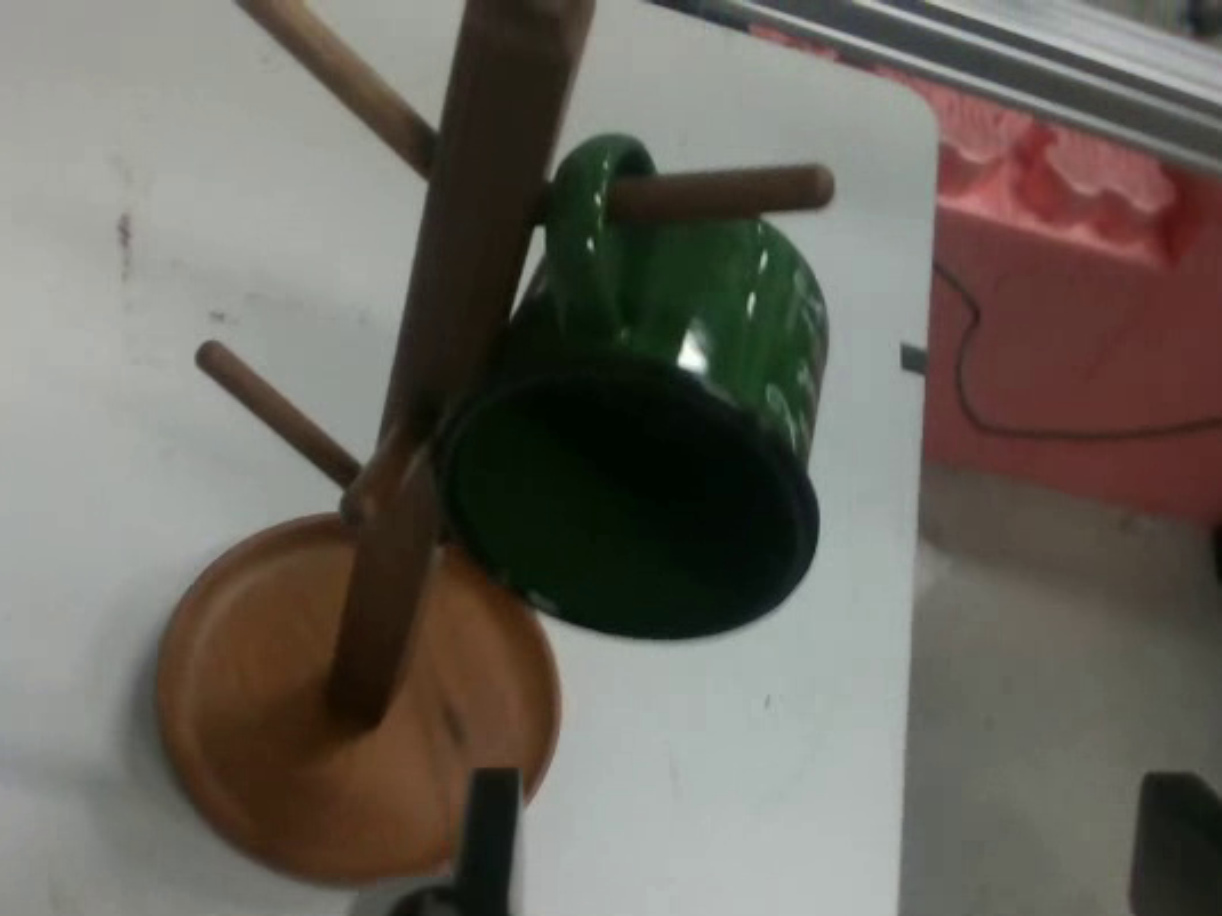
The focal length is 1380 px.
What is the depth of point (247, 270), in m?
0.623
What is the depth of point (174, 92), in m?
0.668
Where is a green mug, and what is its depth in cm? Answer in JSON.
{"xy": [624, 480], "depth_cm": 36.7}
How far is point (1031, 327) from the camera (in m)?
1.251
